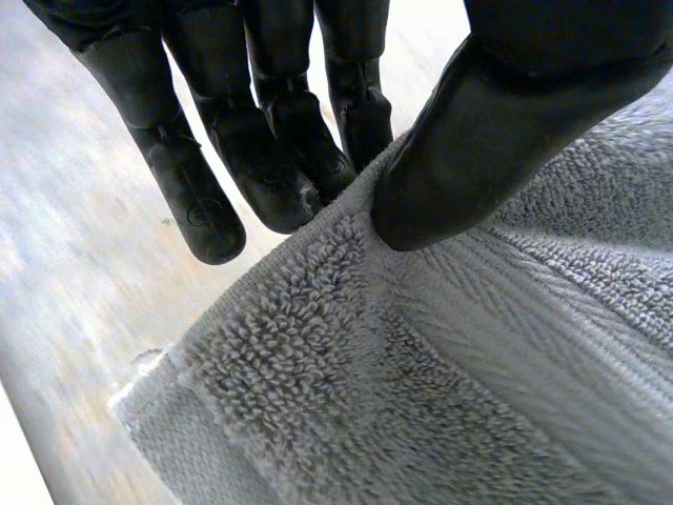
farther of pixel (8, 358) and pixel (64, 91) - Pixel (64, 91).
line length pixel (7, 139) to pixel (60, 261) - 9.2 in.
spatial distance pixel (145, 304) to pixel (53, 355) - 4.9 in.
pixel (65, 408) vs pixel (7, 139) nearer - Pixel (65, 408).
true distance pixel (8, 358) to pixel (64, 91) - 16.5 in.
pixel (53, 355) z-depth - 20.0 in.
